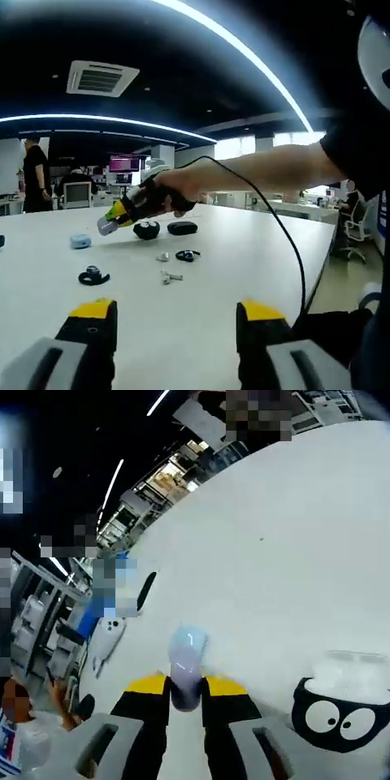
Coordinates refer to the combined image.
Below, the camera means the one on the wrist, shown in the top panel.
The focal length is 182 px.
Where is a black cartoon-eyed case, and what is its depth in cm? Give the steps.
Location: (146, 230)
Opposite edges: (133, 230), (159, 230)
Span in the image = 159 − 133 = 26 px
Real span ≈ 6.6 cm
Distance from the camera = focal length × real span / span in the image = 182 × 6.6 / 26 = 46.2 cm
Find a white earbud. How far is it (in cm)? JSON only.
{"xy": [172, 278], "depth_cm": 25.7}
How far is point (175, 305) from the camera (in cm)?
19.3
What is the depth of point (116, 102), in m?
2.943
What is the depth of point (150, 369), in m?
0.103
